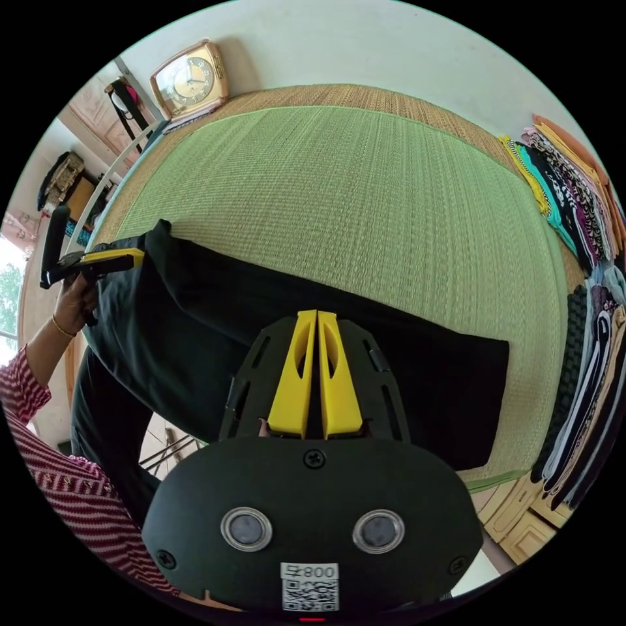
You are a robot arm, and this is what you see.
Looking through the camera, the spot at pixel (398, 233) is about 30 centimetres away.
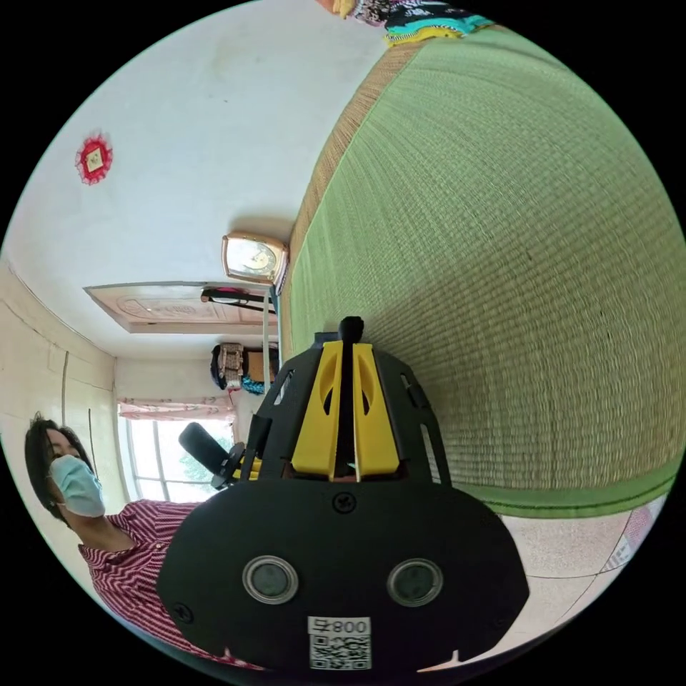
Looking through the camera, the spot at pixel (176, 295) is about 179 centimetres away.
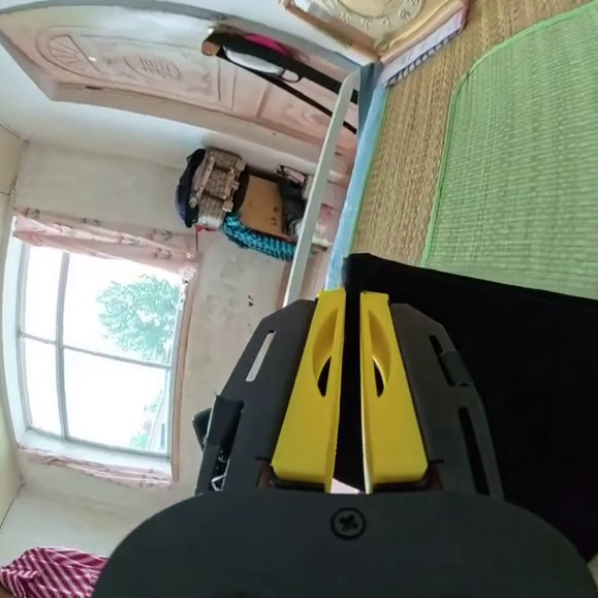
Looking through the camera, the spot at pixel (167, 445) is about 426 centimetres away.
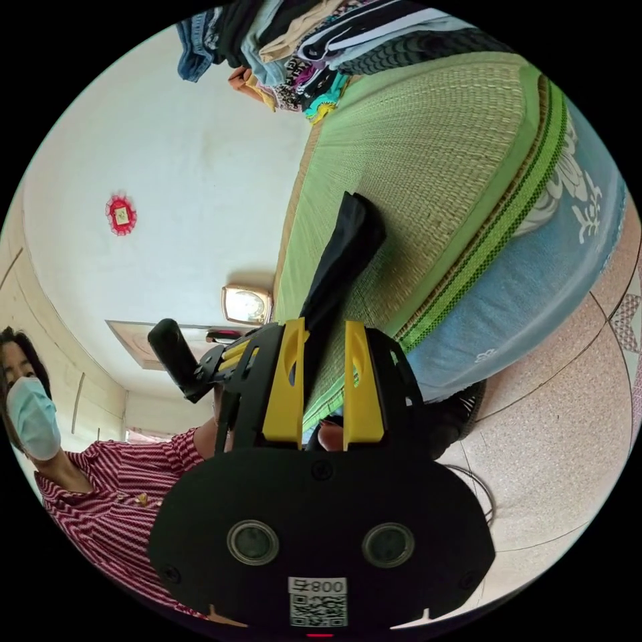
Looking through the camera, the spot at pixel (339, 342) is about 40 centimetres away.
